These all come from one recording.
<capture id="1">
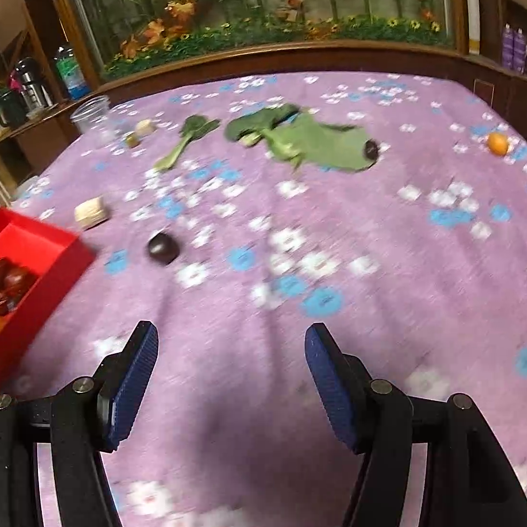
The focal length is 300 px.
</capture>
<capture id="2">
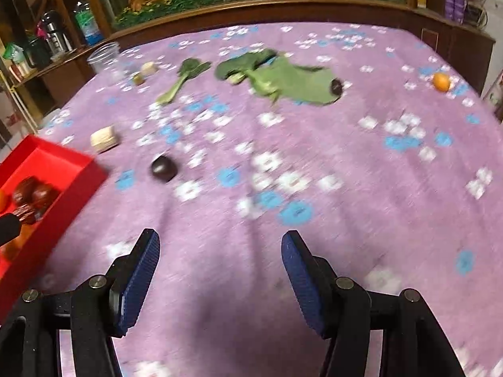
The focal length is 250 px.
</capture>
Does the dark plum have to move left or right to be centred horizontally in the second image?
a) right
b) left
a
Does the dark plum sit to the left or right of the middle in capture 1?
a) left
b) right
a
